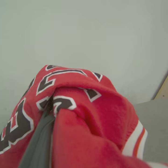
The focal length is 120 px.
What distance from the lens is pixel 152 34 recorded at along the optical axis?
632mm

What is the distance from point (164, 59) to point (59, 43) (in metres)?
0.664

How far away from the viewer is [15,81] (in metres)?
0.393

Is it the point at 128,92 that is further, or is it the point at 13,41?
the point at 128,92

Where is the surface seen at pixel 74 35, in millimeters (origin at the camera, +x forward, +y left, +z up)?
(440, 37, 182)

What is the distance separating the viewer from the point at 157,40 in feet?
2.187

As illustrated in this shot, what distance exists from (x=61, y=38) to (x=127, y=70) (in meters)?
0.405

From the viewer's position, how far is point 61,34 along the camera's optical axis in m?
0.413

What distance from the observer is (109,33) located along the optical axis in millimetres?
512

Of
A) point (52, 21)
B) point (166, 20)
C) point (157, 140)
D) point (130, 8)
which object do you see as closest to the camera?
point (157, 140)

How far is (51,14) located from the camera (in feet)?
1.208

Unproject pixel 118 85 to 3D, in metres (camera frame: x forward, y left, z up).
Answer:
(0.674, -0.186, -0.013)

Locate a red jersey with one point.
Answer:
(75, 112)

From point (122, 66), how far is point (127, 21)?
20.1 cm

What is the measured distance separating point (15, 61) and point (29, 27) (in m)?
0.122

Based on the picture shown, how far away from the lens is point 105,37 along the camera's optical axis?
513mm

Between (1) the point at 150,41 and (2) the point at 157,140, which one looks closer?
(2) the point at 157,140

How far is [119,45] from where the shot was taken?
0.565 m
